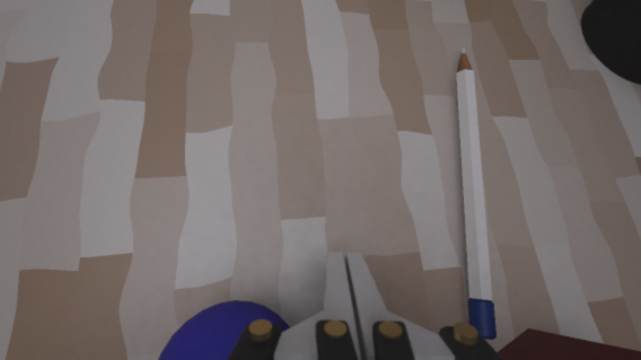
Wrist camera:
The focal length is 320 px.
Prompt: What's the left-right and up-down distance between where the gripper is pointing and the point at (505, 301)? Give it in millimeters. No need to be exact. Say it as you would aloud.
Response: right: sixty-eight millimetres, down: twenty-three millimetres

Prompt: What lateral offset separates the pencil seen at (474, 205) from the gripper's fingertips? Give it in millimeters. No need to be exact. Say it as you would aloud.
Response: right: fifty-seven millimetres

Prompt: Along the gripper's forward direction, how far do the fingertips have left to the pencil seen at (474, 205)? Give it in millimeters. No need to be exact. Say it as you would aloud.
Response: thirty-two millimetres

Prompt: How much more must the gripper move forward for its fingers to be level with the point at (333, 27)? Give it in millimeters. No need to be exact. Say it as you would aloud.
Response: seventy-eight millimetres

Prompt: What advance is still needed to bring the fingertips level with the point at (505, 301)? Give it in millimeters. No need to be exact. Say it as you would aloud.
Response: twenty-three millimetres

